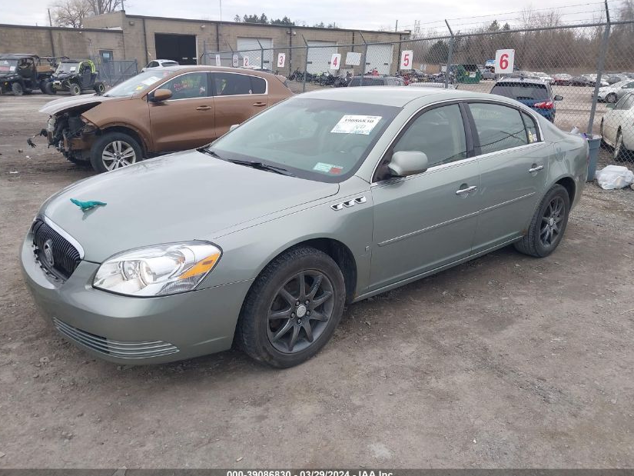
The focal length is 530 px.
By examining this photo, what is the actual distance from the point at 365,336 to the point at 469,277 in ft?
4.98

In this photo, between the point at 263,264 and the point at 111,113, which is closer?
the point at 263,264

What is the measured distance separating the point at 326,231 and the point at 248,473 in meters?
1.39

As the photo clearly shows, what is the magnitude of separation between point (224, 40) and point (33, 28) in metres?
14.1

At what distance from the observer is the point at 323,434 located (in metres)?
2.67

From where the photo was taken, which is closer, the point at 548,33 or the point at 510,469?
the point at 510,469

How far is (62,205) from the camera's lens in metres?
3.33

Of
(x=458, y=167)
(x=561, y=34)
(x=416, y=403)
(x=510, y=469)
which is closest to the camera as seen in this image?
(x=510, y=469)

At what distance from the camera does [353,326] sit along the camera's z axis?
3.78 meters

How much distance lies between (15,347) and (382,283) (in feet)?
7.96

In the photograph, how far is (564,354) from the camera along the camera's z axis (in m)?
3.48

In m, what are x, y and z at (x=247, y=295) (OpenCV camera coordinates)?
(-0.38, 0.32, 2.93)

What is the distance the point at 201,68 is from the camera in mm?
8363

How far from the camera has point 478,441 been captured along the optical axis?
265 centimetres

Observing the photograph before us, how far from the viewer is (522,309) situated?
4.12 m

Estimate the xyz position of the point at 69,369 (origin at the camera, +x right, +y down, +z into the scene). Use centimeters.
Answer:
(-148, 79, 315)

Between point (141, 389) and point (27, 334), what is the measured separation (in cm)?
109

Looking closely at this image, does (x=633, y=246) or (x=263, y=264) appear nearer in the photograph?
(x=263, y=264)

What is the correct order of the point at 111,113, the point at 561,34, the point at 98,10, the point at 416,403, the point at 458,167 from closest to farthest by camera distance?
the point at 416,403 < the point at 458,167 < the point at 111,113 < the point at 561,34 < the point at 98,10

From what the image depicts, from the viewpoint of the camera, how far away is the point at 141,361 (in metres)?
2.74

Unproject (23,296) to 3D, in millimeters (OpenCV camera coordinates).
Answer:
(-2245, 447, 4021)

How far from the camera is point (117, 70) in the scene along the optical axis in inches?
1325

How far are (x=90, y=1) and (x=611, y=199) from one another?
260 ft
